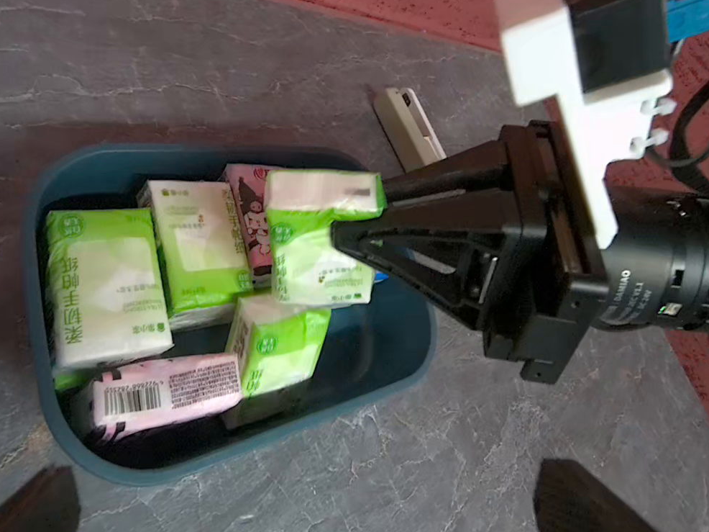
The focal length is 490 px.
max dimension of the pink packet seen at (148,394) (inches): 3
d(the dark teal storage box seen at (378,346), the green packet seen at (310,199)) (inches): 7
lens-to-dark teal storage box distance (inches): 14
